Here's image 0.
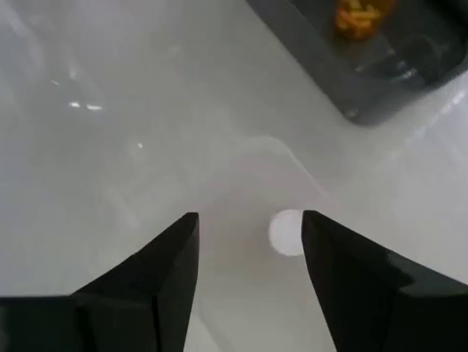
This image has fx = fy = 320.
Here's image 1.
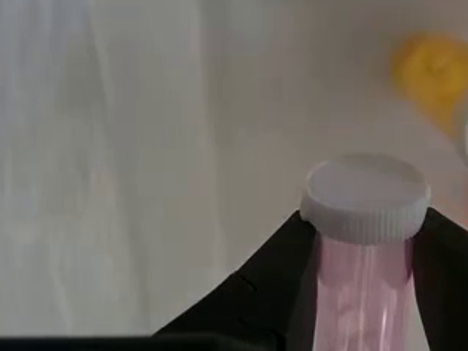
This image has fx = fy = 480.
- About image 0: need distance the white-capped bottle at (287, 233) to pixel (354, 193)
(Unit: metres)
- about 0.092 meters
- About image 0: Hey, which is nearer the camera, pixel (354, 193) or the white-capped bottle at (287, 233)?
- the white-capped bottle at (287, 233)
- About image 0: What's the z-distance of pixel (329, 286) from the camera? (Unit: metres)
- about 0.087 meters
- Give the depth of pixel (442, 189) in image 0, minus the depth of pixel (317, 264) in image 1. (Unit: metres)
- 0.155 meters
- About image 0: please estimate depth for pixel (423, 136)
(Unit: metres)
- about 0.255 meters
